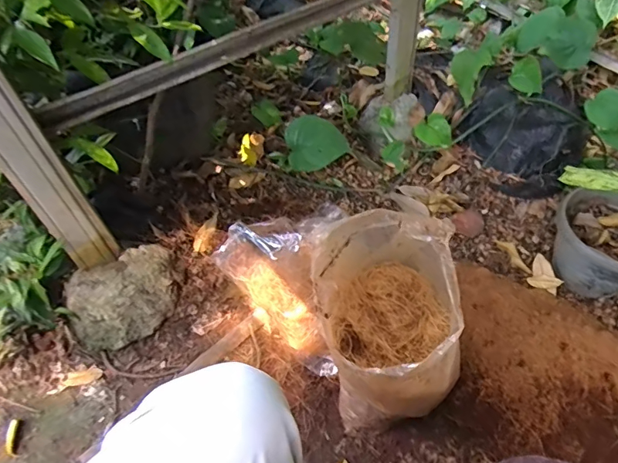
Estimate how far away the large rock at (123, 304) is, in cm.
89.0
